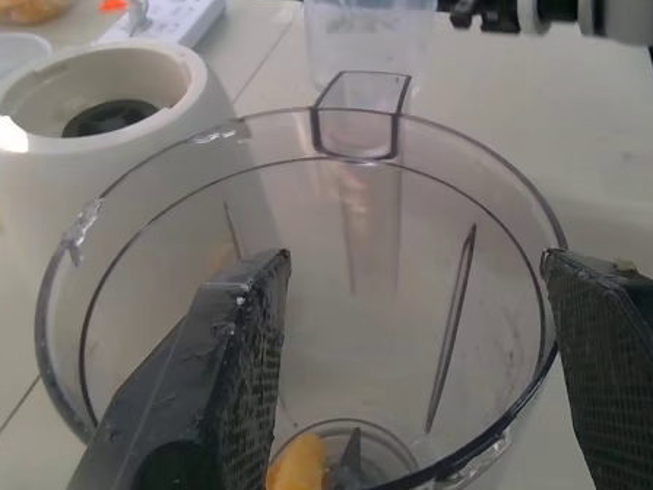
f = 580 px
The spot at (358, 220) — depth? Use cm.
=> 21.0
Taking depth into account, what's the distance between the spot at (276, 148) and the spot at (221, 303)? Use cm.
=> 12.9
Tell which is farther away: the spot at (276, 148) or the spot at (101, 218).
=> spot at (276, 148)
